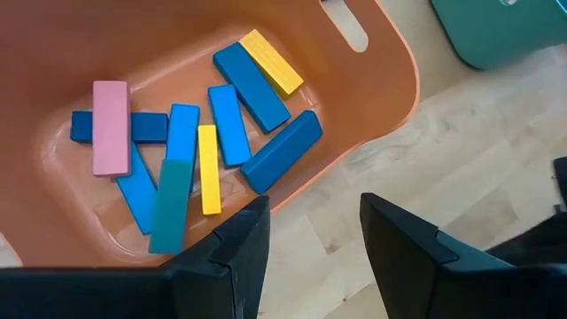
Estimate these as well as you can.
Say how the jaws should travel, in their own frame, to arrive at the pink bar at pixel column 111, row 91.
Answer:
14.8cm to the left / 3.1cm up / 13.2cm forward.
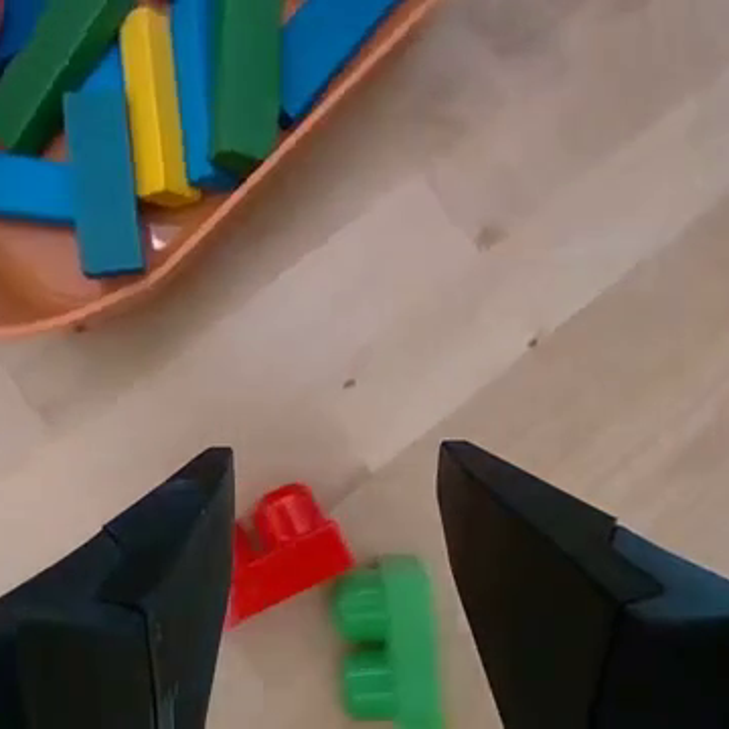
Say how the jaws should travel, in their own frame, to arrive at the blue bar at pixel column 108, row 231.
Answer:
7.2cm to the left / 2.0cm up / 15.7cm forward.
